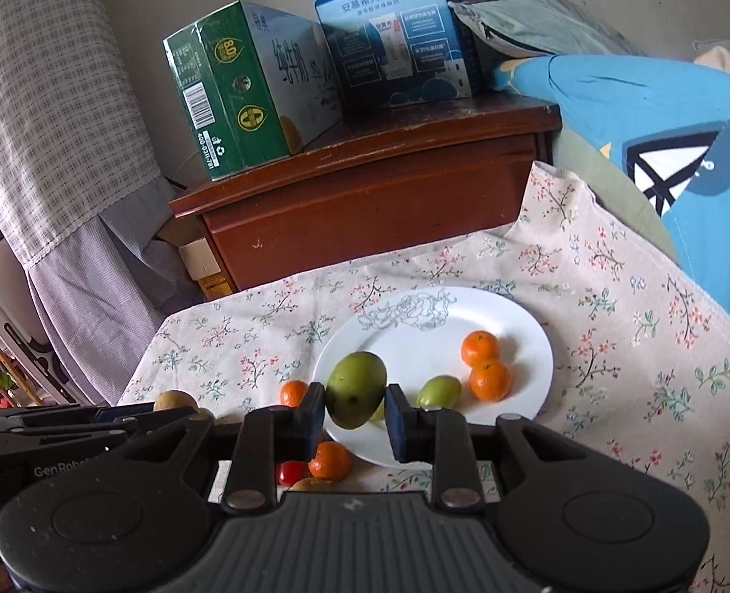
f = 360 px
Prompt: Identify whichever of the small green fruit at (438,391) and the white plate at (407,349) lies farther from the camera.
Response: the white plate

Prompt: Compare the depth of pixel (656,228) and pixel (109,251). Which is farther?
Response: pixel (109,251)

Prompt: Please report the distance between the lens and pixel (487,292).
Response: approx. 35.5cm

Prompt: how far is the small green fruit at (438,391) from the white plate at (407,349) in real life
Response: approx. 8.5cm

